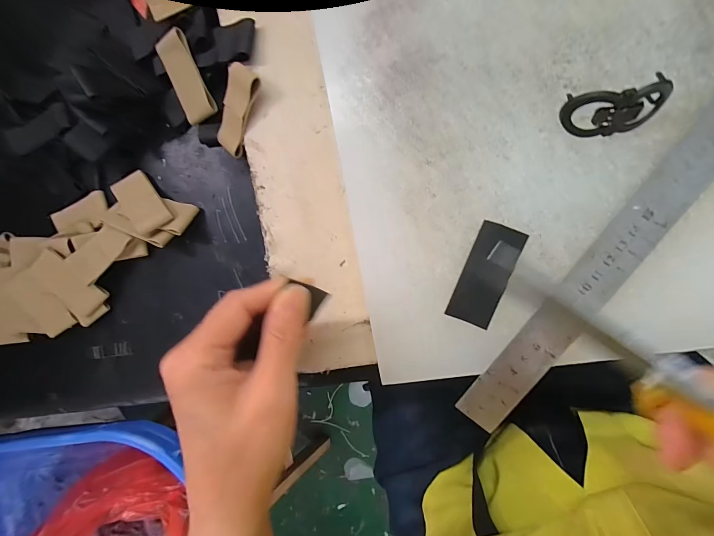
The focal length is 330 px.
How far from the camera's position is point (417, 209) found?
205mm

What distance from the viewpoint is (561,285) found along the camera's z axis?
0.188 m

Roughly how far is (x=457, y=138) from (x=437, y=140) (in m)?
0.012

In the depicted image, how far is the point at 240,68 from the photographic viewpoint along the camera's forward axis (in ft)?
0.781

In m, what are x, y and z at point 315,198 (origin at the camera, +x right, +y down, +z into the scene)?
(-0.030, -0.050, 0.239)

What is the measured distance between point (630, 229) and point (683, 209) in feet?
0.088

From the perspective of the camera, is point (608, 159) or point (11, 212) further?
point (11, 212)

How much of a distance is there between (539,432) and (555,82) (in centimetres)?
29.4

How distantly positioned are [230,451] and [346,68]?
0.222 metres

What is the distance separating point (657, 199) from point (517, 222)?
69 millimetres

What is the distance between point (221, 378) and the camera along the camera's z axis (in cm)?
15.7

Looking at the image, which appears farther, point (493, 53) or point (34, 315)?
point (34, 315)

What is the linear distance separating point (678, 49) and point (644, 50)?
0.60 inches

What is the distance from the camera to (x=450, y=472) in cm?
31.5

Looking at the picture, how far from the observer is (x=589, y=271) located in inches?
7.27

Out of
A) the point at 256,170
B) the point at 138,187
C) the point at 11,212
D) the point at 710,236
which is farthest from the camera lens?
the point at 11,212

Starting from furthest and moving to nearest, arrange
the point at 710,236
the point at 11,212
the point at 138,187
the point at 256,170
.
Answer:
1. the point at 11,212
2. the point at 138,187
3. the point at 256,170
4. the point at 710,236

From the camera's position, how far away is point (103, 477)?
1.351ft

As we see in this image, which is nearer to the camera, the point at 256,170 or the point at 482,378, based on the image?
the point at 482,378

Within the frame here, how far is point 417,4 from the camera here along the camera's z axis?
0.662 ft

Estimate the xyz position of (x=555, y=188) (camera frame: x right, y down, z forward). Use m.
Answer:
(0.112, -0.045, 0.188)

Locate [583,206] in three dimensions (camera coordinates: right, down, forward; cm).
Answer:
(12.7, -3.4, 18.6)

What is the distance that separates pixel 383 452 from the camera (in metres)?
0.378
